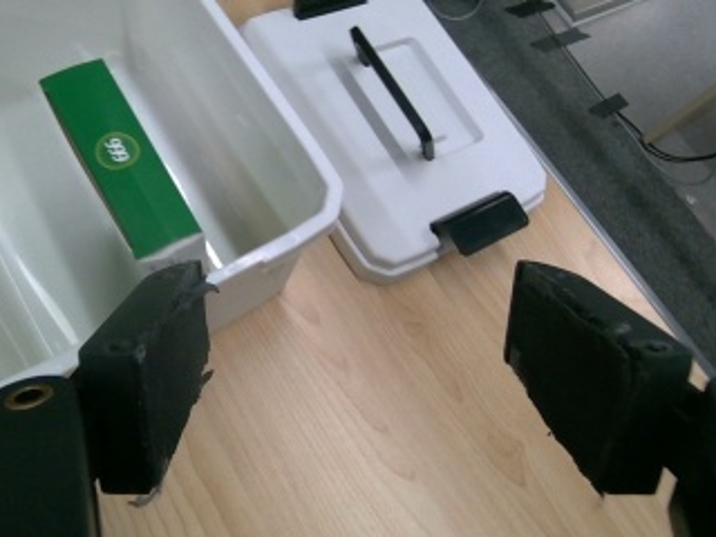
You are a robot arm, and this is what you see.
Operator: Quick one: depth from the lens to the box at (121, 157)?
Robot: 182 mm
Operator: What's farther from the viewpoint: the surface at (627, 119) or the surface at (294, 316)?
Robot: The surface at (627, 119)
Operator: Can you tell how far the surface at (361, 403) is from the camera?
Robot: 319 mm
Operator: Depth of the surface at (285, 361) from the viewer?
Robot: 315 mm
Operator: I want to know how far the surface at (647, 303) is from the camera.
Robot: 410 mm
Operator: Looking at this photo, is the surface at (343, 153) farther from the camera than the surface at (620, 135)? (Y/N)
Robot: N
